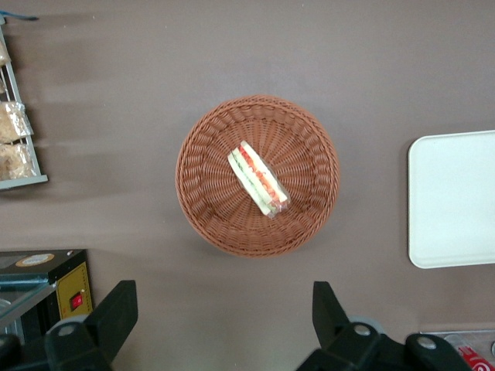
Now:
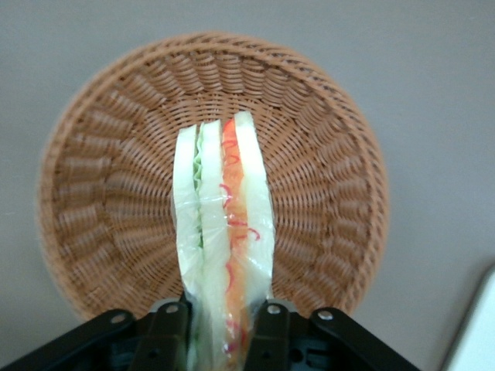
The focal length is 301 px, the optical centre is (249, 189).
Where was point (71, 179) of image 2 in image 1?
[189, 191]
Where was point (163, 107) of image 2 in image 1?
[212, 142]
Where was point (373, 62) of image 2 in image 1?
[300, 74]
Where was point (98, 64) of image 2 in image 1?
[175, 136]
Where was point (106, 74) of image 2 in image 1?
[187, 140]
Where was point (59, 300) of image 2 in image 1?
[202, 252]
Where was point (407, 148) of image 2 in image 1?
[336, 107]
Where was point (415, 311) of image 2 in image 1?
[379, 186]
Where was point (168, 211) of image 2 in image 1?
[235, 188]
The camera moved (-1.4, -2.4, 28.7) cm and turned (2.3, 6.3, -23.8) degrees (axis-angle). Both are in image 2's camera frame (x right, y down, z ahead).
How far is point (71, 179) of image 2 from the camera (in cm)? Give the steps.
In image 1: (189, 191)
Lens distortion: small
Without the rotation = (189, 191) rotated by (-2.3, -6.3, 23.8) degrees = (157, 171)
Parallax in x = 157 - 71 = 86 px
Pixels from centre = 157 - 249 = -92 px
Depth = (focal length * move right - pixels from centre * move ahead) / parallax = (301 * (-1.4) - (-92) * 28.7) / 86 = (-421.4 - (-2640.4)) / 86 = 2219 / 86 = 25.8 cm
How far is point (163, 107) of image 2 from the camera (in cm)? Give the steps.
In image 1: (212, 142)
Lens distortion: small
Without the rotation = (212, 142) rotated by (-2.3, -6.3, 23.8) degrees = (199, 136)
Parallax in x = 199 - 163 = 36 px
Pixels from centre = 199 - 249 = -50 px
Depth = (focal length * move right - pixels from centre * move ahead) / parallax = (301 * (-1.4) - (-50) * 28.7) / 36 = (-421.4 - (-1435)) / 36 = 1013.6 / 36 = 28.2 cm
